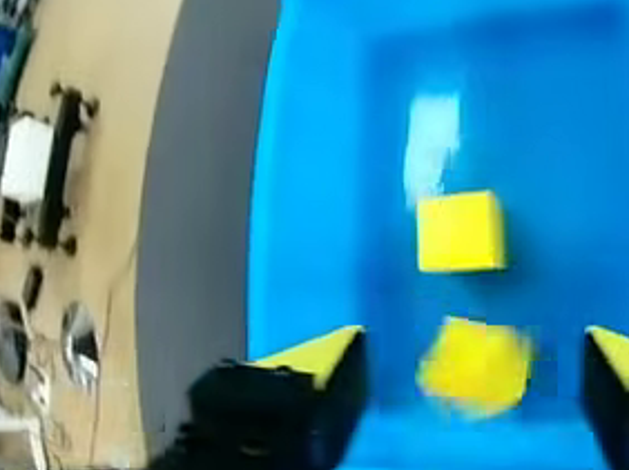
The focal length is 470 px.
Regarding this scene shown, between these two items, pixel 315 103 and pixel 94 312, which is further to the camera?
pixel 94 312

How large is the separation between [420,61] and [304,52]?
0.069 metres

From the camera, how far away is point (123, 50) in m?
1.817

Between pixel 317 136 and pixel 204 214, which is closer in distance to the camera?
pixel 317 136

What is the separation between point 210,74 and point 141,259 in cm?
14.4

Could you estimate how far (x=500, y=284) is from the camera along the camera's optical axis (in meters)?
0.198

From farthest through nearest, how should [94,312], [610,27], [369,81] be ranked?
1. [94,312]
2. [369,81]
3. [610,27]

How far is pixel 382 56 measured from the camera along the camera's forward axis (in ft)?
0.808

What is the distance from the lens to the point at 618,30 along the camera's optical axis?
0.577ft

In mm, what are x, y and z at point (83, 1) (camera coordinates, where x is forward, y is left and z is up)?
(2168, 1392, 1156)

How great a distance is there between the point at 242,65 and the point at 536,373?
0.857 feet

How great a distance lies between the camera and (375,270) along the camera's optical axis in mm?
233

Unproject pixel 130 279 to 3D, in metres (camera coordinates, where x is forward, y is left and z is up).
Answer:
(1.608, 0.675, -0.176)

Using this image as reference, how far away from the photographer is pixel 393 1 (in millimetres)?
215

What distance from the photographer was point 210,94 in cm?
32.3

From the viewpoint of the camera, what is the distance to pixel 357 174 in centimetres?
24.2

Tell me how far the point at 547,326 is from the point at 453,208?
0.068 metres

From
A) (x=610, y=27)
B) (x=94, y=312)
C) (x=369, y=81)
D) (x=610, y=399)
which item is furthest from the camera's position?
(x=94, y=312)

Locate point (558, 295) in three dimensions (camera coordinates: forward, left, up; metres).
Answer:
(0.183, -0.103, -0.029)

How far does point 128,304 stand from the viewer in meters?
1.605

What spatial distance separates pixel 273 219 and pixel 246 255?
0.098 metres

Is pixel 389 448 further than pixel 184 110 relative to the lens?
No

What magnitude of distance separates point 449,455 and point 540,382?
58mm
